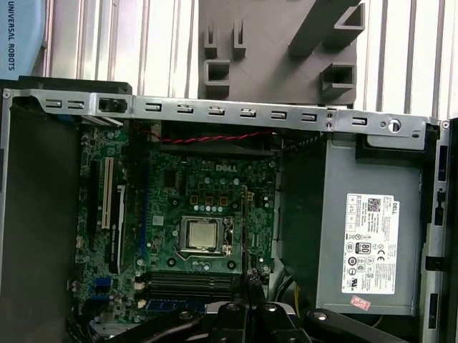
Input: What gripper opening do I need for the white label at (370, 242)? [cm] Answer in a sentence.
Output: The span of the white label at (370, 242) from edge to edge is 4.2 cm.
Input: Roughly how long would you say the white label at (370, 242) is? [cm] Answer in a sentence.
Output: From one end to the other, the white label at (370, 242) is roughly 7.8 cm.
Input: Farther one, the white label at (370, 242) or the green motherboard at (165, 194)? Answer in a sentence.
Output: Between the white label at (370, 242) and the green motherboard at (165, 194), the more distant from the lens is the green motherboard.
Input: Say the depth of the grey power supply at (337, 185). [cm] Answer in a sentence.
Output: The estimated depth of the grey power supply at (337, 185) from the camera is 21.8 cm.
